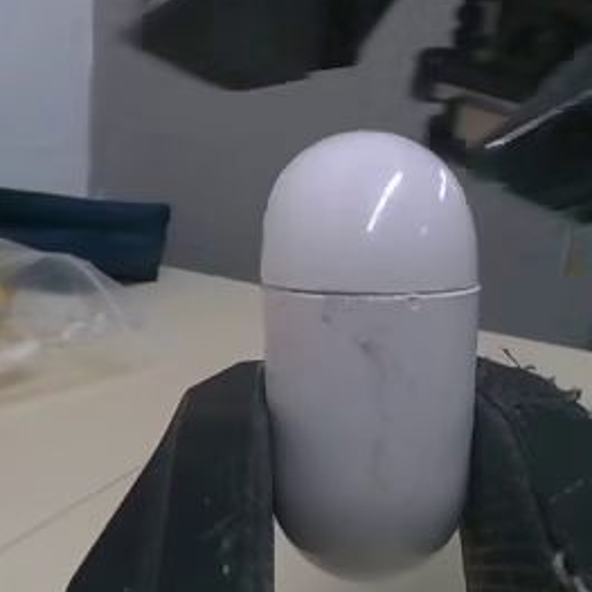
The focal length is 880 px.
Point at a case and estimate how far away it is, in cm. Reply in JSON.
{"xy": [370, 350], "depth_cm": 8.0}
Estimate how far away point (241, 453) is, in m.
0.08
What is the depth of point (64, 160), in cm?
94.3
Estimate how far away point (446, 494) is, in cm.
8.2
